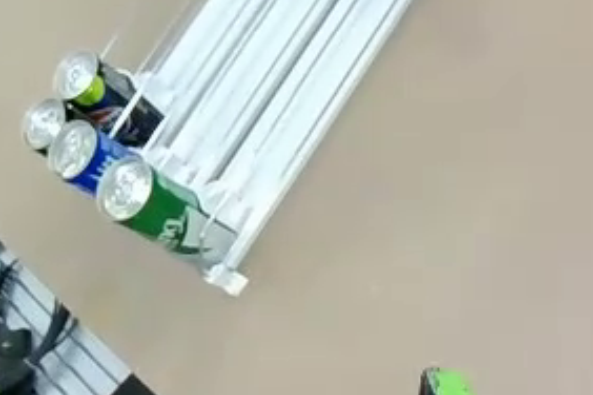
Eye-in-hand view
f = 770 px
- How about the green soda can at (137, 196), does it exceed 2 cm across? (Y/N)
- Y
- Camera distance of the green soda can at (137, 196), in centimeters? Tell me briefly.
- Measured from the camera, the green soda can at (137, 196) is 56.8 cm away.
